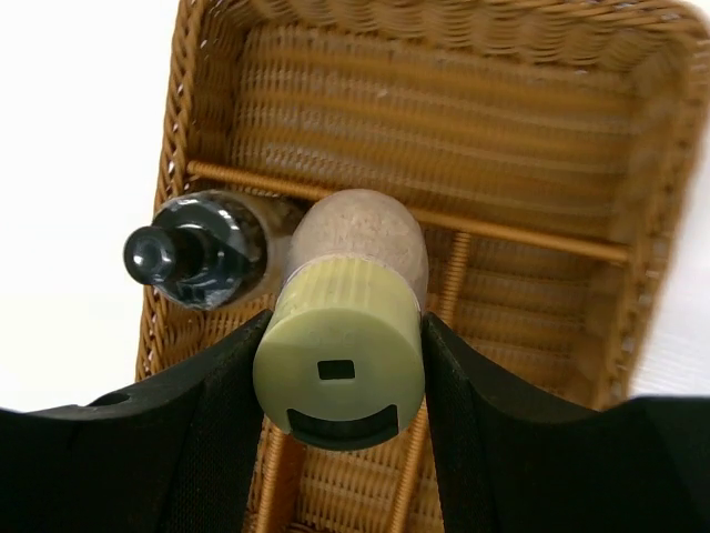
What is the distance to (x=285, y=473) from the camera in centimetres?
29.6

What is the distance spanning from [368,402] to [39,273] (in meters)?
0.375

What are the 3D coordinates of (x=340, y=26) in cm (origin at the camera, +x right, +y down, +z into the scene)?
(-1.6, -15.5, 28.3)

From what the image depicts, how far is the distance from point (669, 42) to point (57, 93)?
1.372ft

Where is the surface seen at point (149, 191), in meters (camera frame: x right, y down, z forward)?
(-0.168, -0.056, 0.337)

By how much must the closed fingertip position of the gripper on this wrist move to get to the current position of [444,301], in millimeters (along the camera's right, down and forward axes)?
(51, 3, 100)

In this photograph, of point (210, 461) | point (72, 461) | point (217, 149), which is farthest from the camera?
point (217, 149)

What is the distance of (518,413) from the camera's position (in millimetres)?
64

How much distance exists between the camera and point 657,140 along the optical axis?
0.760ft

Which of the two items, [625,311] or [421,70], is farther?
[421,70]

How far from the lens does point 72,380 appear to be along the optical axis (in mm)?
371

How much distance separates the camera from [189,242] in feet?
0.614

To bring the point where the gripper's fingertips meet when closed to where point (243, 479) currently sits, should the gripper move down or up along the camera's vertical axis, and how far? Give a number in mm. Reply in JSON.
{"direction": "down", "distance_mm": 37}

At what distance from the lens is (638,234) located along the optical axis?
22.8 cm

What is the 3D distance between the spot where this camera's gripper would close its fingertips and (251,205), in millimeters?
105

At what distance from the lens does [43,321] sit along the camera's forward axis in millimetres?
369

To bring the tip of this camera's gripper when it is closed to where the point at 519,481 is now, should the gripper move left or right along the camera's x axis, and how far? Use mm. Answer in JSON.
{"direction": "right", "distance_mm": 27}

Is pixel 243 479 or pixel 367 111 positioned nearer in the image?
pixel 243 479

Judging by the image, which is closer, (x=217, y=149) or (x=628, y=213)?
(x=628, y=213)

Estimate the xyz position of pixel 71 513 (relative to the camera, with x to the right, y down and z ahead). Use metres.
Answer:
(-0.036, 0.031, 0.053)

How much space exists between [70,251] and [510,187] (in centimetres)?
34.8

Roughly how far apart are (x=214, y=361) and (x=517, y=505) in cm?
6.7

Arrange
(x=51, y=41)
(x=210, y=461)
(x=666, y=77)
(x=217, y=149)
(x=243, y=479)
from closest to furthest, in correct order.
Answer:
(x=210, y=461) → (x=243, y=479) → (x=666, y=77) → (x=217, y=149) → (x=51, y=41)

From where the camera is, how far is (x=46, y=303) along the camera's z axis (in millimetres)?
366

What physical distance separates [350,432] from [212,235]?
0.122 meters

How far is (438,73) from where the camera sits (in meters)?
0.281

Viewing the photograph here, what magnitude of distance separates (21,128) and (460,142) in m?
0.350
